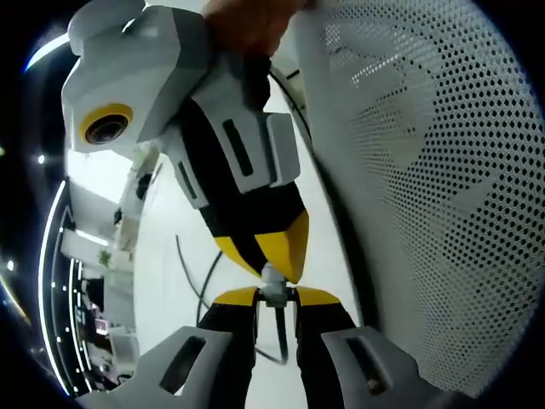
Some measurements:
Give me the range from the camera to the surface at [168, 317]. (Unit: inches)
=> 16 inches
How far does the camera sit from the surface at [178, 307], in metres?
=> 0.38 metres
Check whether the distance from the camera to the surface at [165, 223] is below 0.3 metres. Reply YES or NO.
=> NO
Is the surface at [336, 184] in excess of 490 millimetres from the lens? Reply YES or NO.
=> NO
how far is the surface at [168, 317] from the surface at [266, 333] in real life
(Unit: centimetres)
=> 40 centimetres
